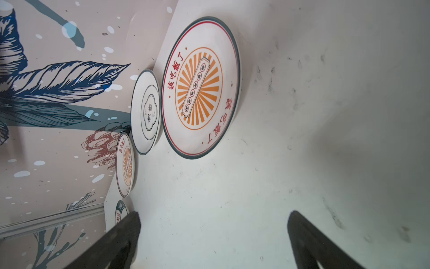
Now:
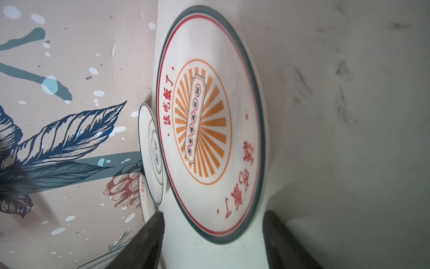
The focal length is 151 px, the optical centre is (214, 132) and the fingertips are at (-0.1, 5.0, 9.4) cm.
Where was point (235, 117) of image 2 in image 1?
[225, 86]
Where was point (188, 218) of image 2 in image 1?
[178, 151]
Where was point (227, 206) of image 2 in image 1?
[209, 137]
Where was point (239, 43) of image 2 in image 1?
[236, 46]
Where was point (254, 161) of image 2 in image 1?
[231, 108]
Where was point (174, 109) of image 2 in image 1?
[179, 78]
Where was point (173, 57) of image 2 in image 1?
[189, 41]
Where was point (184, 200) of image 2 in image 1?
[176, 141]
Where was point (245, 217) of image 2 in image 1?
[219, 136]
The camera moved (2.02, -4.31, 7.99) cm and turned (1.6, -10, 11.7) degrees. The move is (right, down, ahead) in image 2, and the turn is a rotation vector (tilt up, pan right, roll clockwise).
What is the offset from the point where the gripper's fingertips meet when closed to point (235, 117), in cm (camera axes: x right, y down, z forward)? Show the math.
In image 1: (225, 86)
Lens distortion: small, but non-square pixels can throw off triangulation
Depth ≈ 10.1 cm
Right of the camera = (x - centre x) × depth / focal length = (235 - 214) × 10.1 / 151 = 1.4 cm
Down from the camera = (y - centre y) × depth / focal length = (117 - 132) × 10.1 / 151 = -1.0 cm
Offset = (right, down, depth) - fingertips = (1.4, -1.0, 10.1) - (-0.1, 5.0, 9.4) = (1.5, -6.0, 0.7) cm
Is that point where the fingertips would close? no
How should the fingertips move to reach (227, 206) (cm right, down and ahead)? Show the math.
In image 1: (209, 137)
Lens distortion: small
Without the rotation = (209, 137) rotated by (-1.6, 10, -11.7) degrees = (237, 139)
Parallax in y = 139 - 206 = -67 px
Pixels from centre = 139 - 132 = 7 px
Depth = (focal length × move down - pixels from centre × move ahead) / parallax = (151 × (-4.31) - 7 × 7.99) / (-67) = (-650.81 - 55.93) / (-67) = -706.74 / (-67) = 10.5 cm
Right of the camera ≈ 0.9 cm
Down from the camera ≈ 4.9 cm
Offset = (right, down, depth) - fingertips = (0.9, 4.9, 10.5) - (-0.1, 5.0, 9.4) = (1.0, -0.1, 1.1) cm
Is that point where the fingertips would close? maybe
